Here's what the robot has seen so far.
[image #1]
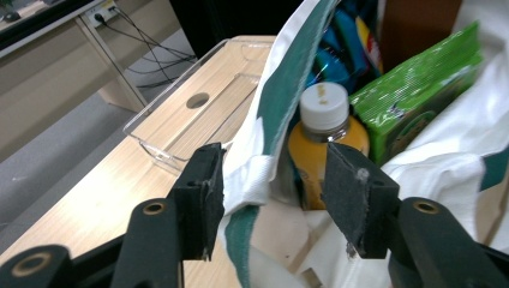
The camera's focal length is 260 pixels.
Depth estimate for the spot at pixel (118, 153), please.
18.9 in
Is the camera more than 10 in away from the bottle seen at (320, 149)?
no
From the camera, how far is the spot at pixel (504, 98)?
8.1 in
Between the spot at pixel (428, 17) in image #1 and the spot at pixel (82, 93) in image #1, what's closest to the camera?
the spot at pixel (428, 17) in image #1
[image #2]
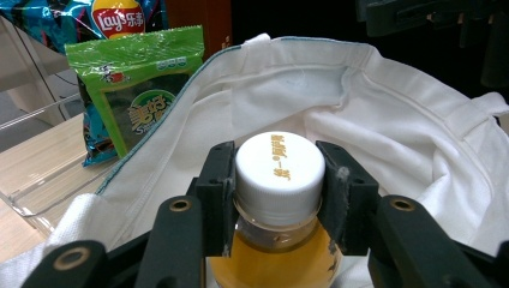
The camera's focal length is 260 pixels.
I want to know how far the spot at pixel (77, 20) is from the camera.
9.2 in
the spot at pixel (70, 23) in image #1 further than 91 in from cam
no
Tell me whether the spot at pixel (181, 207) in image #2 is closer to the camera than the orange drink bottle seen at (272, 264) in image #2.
yes
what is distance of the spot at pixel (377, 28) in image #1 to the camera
9.2 in
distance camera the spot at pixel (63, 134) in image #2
15.2 in
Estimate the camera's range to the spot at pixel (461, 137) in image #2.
7.9 in
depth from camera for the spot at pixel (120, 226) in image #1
14.3 in
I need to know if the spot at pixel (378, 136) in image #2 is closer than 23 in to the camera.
yes
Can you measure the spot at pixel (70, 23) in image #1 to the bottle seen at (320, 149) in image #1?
62.7 in
